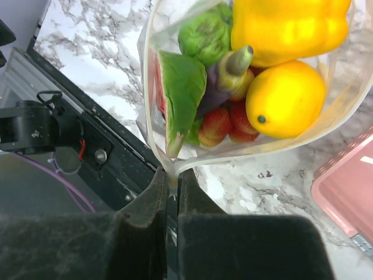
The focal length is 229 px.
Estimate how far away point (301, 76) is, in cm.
17.7
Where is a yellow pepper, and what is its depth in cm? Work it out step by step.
Pixel: (285, 26)
Opposite edges: (231, 33), (347, 33)
Apparent size = 347 - 231 = 116 px
Real size ≈ 8.5 cm
Depth = focal length · real size / apparent size = 229 · 8.5 / 116 = 16.8 cm
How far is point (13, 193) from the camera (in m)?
0.598
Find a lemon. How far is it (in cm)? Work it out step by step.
Pixel: (285, 99)
Opposite edges: (249, 86), (320, 110)
Apparent size = √((320 - 249)² + (110 - 86)²) = 75 px
Real size ≈ 6.1 cm
Depth = focal length · real size / apparent size = 229 · 6.1 / 75 = 18.6 cm
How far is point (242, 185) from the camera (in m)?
0.359
